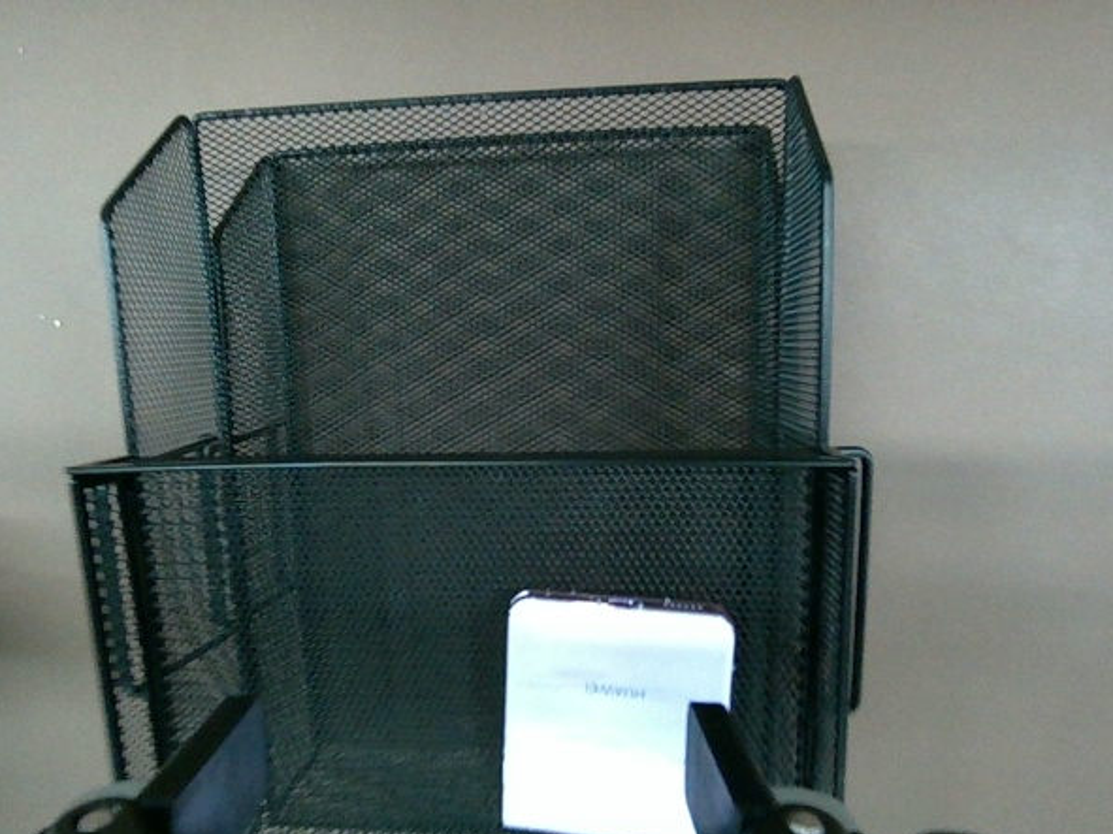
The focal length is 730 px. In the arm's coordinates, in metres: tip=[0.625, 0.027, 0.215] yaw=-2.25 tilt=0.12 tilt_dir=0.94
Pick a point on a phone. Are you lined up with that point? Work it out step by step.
Phone: pixel (607, 673)
Where the gripper would land: (523, 607)
Error right in the picture ≈ 0.028 m
Error up in the picture ≈ -0.020 m
Picture right, in the arm's axes = (cos(yaw), sin(yaw)) = (cos(-2.25), sin(-2.25)) = (-0.628, -0.778)
Picture up, in the arm's axes = (-sin(yaw), cos(yaw)) = (0.778, -0.628)
Move = error right × picture right + error up × picture up = 0.028 × (-0.628, -0.778) + (-0.020) × (0.778, -0.628) = (-0.033, -0.009) m
Goal = tip + move = (0.625, 0.027) + (-0.033, -0.009) = (0.592, 0.018) m
Length of the move = √((-0.033)² + (-0.009)²) = 0.034 m
Lined up (within 0.02 m)? 0.034 ≥ 0.02, so no
